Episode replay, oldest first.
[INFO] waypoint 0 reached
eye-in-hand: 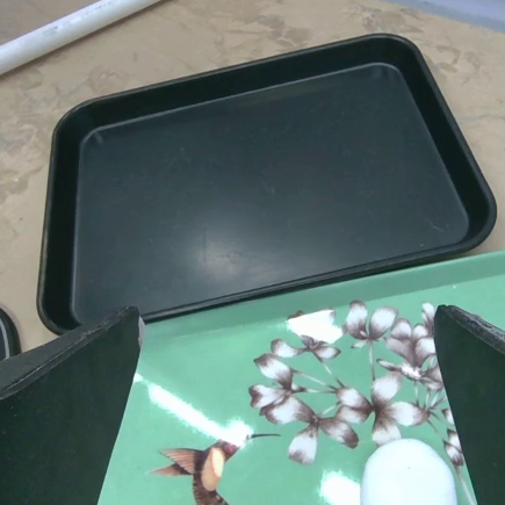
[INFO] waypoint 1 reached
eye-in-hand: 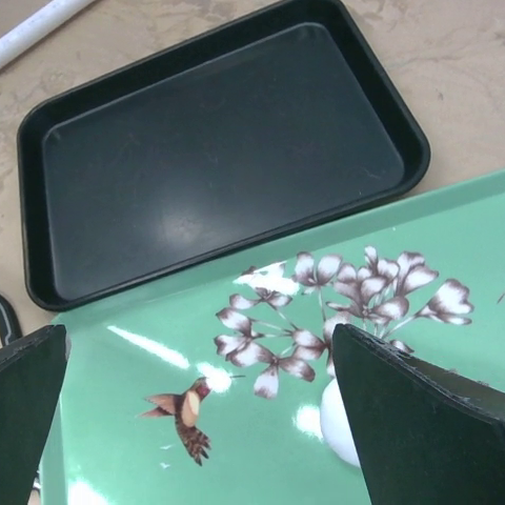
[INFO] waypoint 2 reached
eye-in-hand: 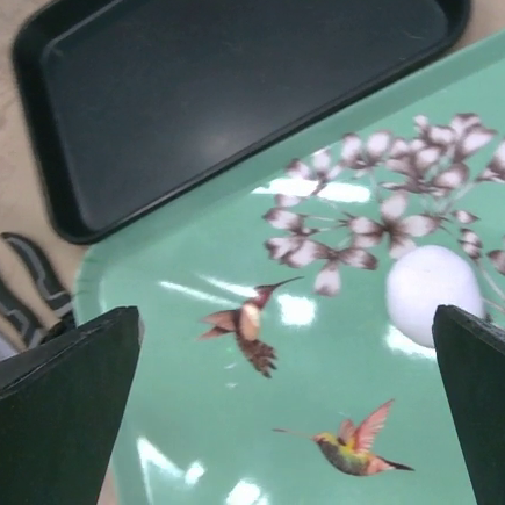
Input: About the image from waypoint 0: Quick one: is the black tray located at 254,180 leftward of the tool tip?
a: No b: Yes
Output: b
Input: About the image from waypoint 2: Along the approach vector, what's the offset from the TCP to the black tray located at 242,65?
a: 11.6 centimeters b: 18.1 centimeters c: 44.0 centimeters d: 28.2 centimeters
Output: d
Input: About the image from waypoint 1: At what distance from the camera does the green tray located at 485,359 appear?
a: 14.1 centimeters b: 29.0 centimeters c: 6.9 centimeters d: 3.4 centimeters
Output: b
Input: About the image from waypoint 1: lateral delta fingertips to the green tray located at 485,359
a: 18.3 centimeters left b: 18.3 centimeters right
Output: b
